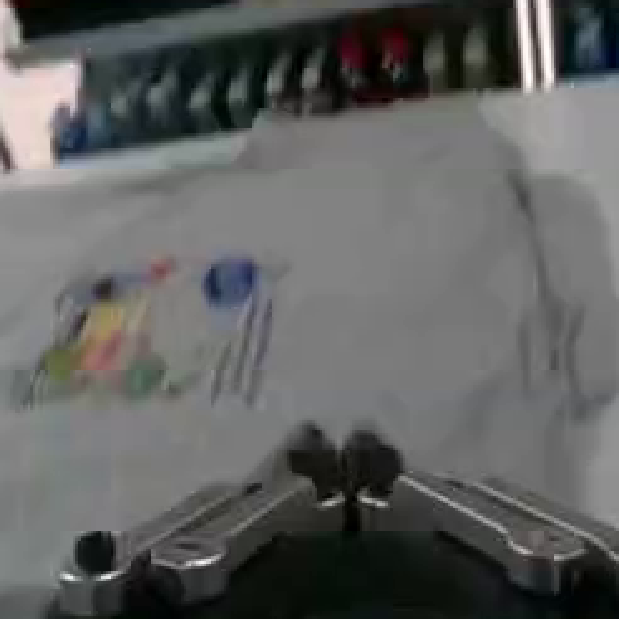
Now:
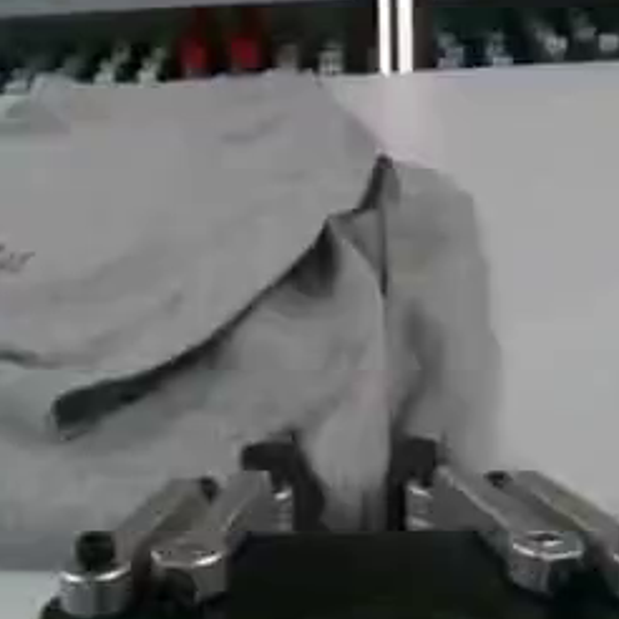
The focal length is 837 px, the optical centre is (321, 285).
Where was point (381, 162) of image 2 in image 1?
[529, 180]
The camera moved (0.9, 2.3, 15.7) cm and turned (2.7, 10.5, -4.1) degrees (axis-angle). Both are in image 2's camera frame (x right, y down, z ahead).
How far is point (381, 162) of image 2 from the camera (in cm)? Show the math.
Match in image 1: (529, 180)
Lens distortion: small
Without the rotation = (529, 180) rotated by (-2.7, -10.5, 4.1) degrees = (376, 232)
Parallax in y = 232 - 162 = 70 px
Pixels from centre = 232 - 285 = -53 px
Depth = (focal length × move down - pixels from centre × move ahead) / parallax = (837 × 2.3 - (-53) × 15.7) / 70 = (1925.1 - (-832.1)) / 70 = 2757.2 / 70 = 39.4 cm
